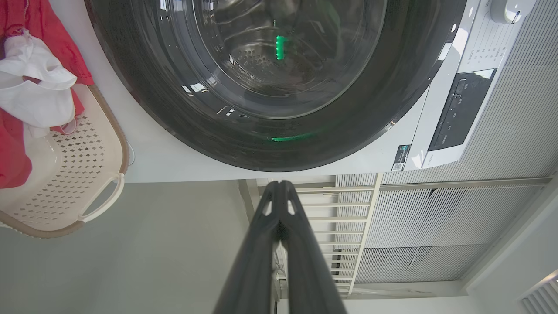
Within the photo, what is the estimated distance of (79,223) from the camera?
0.34 m

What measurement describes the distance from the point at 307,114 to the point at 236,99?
0.15m

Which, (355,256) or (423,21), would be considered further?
(355,256)

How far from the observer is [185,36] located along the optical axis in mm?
357

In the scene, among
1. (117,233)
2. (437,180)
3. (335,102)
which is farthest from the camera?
(437,180)

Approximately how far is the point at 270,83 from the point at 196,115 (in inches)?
6.16

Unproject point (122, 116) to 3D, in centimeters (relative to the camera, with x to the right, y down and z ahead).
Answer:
(-32.0, -10.1, 41.7)

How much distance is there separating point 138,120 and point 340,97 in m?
0.40

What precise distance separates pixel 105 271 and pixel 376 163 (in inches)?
30.85

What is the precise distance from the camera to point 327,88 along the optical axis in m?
0.39

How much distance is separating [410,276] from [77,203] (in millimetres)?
2700

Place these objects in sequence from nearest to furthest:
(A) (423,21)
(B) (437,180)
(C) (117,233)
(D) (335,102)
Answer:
1. (A) (423,21)
2. (D) (335,102)
3. (C) (117,233)
4. (B) (437,180)

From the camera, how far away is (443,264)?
1960 mm

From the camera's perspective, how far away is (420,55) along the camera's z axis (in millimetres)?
301

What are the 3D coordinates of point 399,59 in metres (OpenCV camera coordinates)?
(0.188, -0.166, 0.320)

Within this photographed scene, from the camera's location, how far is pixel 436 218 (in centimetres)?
170.1

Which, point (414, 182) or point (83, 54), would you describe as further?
point (414, 182)

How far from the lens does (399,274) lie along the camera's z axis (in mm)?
2135

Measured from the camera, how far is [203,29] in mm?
359

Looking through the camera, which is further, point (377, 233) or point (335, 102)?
point (377, 233)

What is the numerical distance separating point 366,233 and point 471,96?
163.0 cm

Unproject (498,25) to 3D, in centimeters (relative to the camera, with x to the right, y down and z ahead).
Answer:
(42.9, -27.6, 37.6)

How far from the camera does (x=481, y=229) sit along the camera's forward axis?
5.470ft
